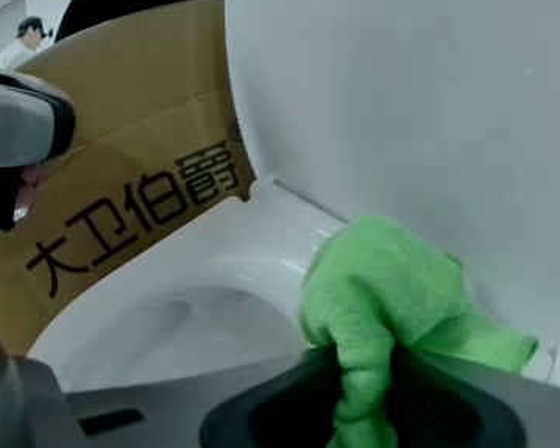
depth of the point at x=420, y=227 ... 11 cm
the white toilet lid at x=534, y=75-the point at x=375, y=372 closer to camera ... The white toilet lid at x=534, y=75
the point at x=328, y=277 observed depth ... 10 cm
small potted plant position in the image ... Not in view
